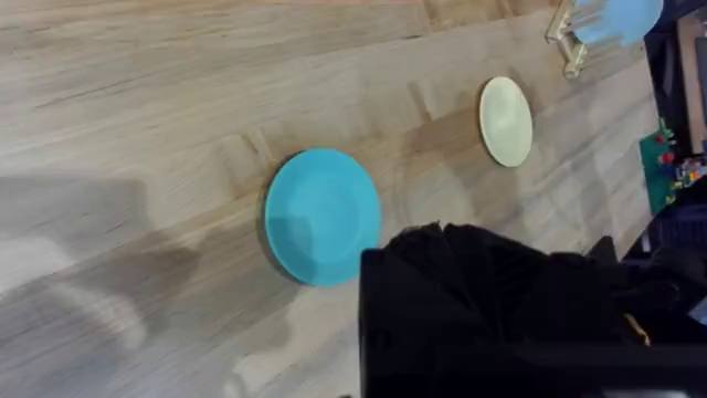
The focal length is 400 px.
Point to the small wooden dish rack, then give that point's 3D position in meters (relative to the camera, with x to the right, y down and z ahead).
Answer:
[572,44], at (0.352, -0.250, 0.637)

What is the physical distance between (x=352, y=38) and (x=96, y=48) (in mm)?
212

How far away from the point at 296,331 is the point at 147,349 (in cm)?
10.9

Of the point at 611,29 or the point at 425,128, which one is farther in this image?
the point at 611,29

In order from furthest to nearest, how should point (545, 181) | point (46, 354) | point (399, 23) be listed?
point (545, 181) > point (399, 23) > point (46, 354)

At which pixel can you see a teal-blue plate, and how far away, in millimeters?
(322, 216), 340 millimeters

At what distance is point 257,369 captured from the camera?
0.989ft

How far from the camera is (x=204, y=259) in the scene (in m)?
0.28

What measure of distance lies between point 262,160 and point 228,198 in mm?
41

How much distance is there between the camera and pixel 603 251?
66.0cm

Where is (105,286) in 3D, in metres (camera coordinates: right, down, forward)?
(-0.150, 0.051, 0.246)

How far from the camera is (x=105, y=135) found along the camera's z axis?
0.25 meters

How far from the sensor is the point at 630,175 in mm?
771

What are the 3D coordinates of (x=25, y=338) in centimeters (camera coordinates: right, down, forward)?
(-17.9, 7.5, 22.2)

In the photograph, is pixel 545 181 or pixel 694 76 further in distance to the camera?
pixel 694 76

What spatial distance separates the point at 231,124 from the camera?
11.84 inches

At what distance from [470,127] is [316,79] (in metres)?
0.21

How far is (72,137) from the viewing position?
24.1 centimetres

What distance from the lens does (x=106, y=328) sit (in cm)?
24.5
